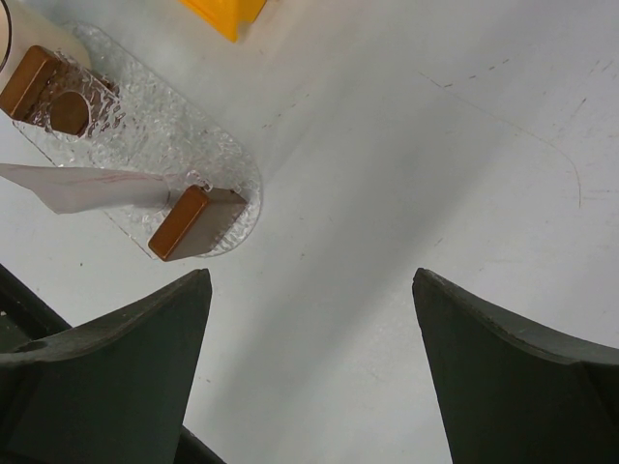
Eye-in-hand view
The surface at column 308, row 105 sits 32.7 cm from the camera.
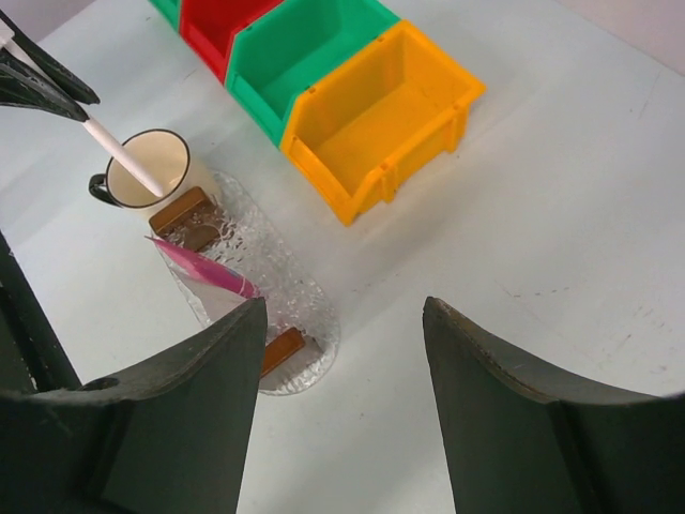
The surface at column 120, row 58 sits 58.8 cm from the camera.
